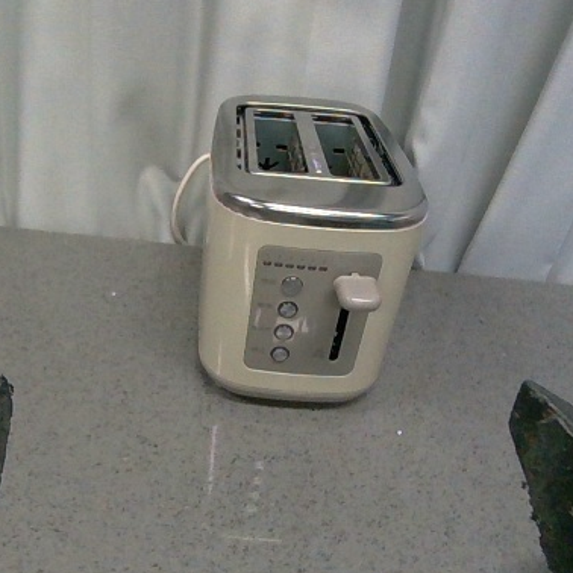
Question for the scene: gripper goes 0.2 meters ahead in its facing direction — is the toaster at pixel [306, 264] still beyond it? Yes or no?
yes

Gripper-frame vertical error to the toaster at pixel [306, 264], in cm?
For the arm to point straight at the toaster at pixel [306, 264], its up/down shift in the gripper's own frame is 12.4 centimeters down.

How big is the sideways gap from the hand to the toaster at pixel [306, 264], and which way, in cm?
6.3 centimeters to the right to line up with the toaster at pixel [306, 264].

